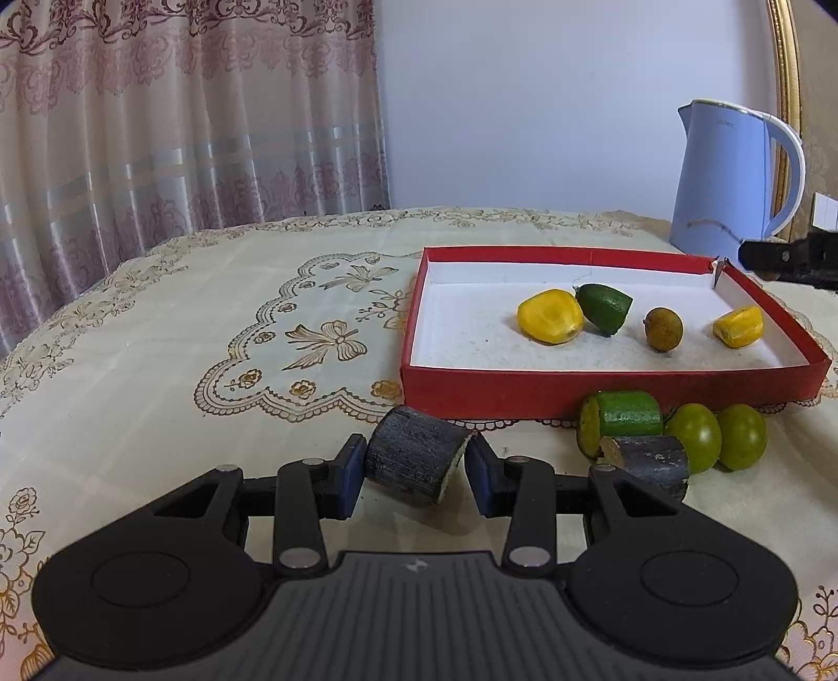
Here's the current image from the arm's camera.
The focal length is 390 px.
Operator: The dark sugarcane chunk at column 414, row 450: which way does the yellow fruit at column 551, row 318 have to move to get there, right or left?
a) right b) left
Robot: b
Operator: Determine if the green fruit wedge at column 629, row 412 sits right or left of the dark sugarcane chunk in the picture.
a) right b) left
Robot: a
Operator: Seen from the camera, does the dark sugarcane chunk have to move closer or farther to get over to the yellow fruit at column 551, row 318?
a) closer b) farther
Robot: b
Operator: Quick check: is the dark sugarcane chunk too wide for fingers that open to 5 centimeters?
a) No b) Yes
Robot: a
